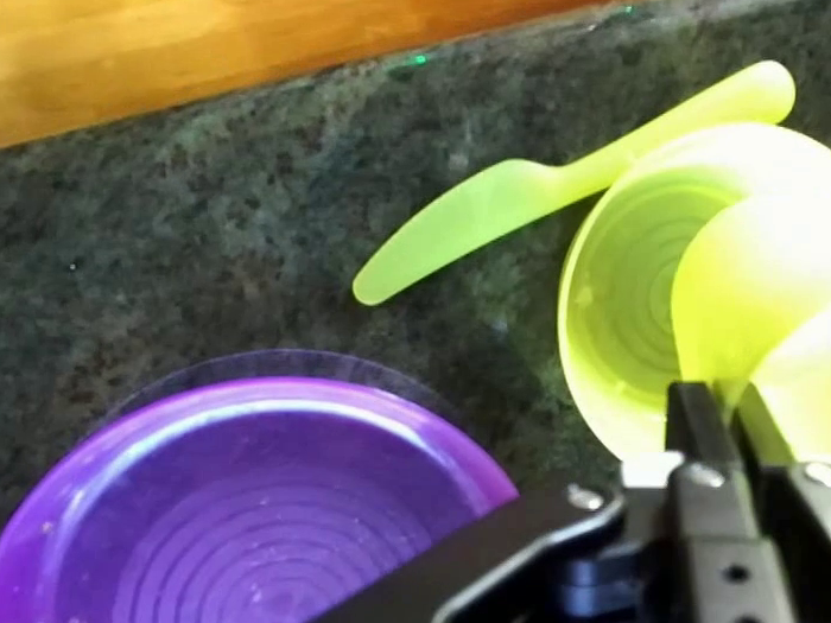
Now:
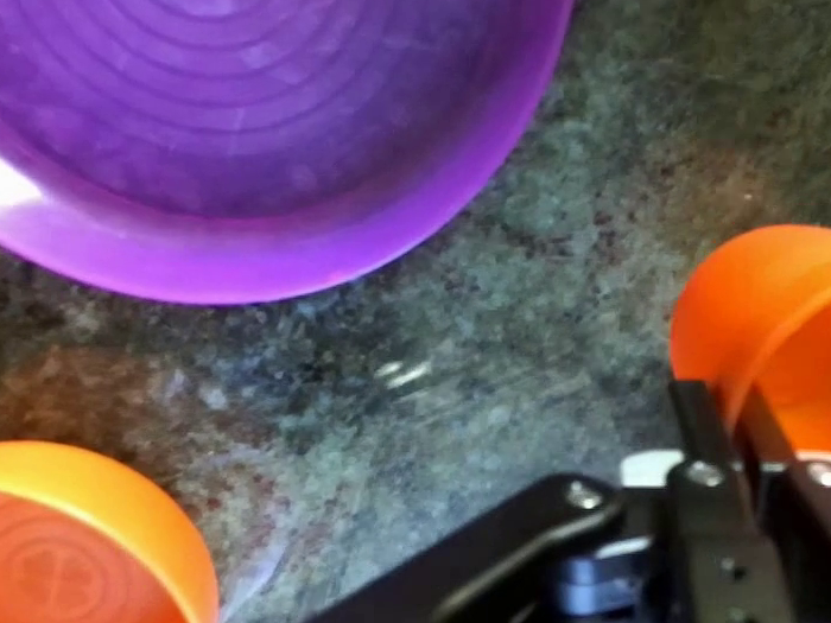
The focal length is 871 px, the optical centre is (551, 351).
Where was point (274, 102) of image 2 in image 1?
out of view
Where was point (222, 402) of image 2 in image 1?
out of view
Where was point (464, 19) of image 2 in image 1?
out of view
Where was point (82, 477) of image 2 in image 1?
out of view
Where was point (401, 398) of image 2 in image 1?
out of view
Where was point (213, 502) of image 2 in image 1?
out of view
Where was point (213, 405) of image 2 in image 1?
out of view
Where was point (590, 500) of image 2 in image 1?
on the gripper
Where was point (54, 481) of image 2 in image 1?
out of view
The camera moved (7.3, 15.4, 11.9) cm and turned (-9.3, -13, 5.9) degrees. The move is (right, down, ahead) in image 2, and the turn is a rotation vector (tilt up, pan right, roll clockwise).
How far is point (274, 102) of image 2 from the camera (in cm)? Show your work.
Match in image 1: out of view, so can't triangulate
Depth: about 22.9 cm
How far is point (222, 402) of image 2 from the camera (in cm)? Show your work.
Match in image 1: out of view, so can't triangulate
Depth: about 26.0 cm
